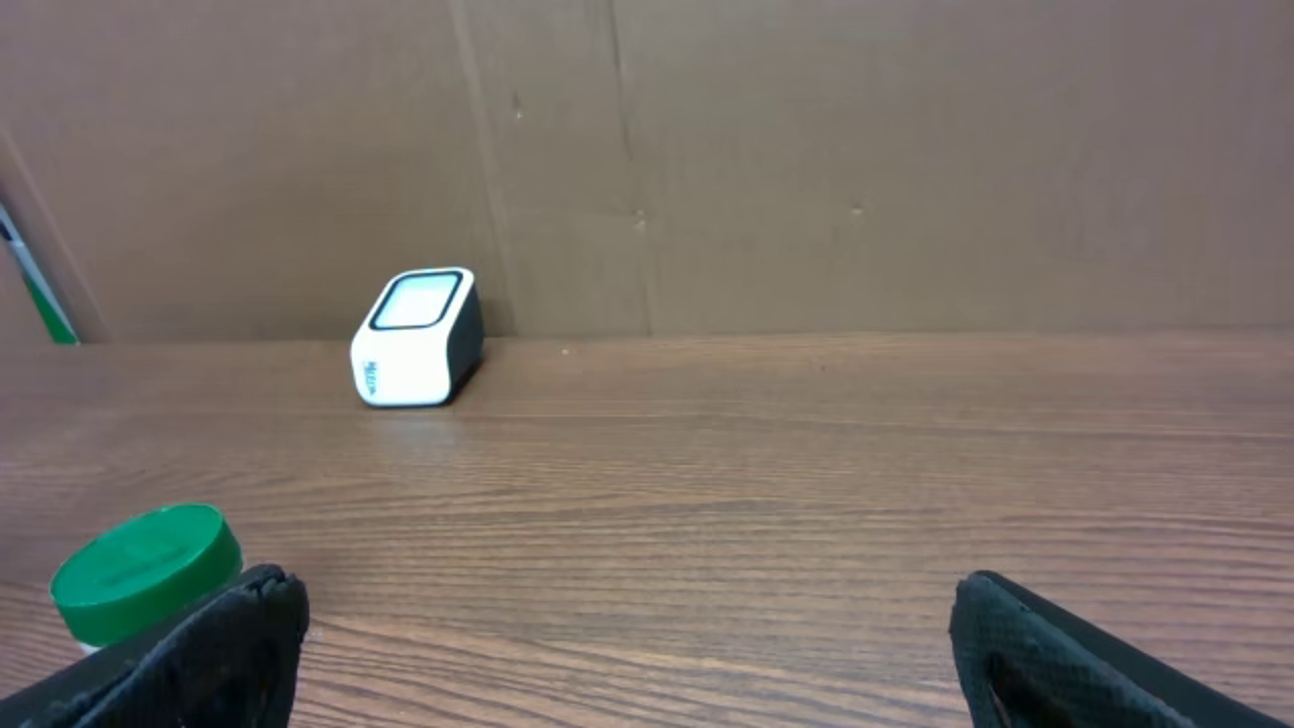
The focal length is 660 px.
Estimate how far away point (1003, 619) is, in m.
0.081
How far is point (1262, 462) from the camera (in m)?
0.379
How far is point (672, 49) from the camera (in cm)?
54.1
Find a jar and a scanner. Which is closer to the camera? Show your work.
Jar: at (140, 573), depth ~ 27.6 cm
Scanner: at (417, 336), depth ~ 55.4 cm
Compare the depths: 27.6 < 55.4
Answer: jar
